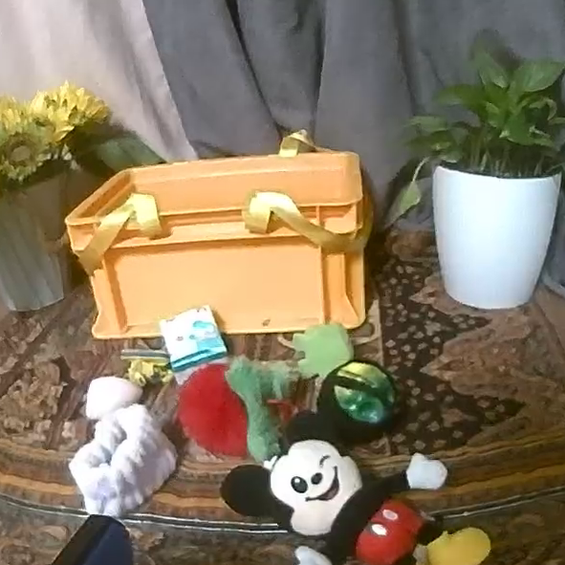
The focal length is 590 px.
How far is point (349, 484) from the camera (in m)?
0.363
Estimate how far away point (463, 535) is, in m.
0.338
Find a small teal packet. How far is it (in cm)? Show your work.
Location: (192, 336)
Edge pixels: (166, 353), (220, 330)
Size in the image = √((220 - 166)² + (353 - 330)²) = 59 px
Physical size ≈ 5.5 cm
Distance = focal length · physical size / size in the image = 590 · 5.5 / 59 = 55.0 cm
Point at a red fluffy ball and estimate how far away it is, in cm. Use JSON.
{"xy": [211, 412], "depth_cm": 43.1}
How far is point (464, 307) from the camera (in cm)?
63.9
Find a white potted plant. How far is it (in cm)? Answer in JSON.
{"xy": [493, 228], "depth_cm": 57.6}
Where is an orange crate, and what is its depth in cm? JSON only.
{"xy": [230, 267], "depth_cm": 55.5}
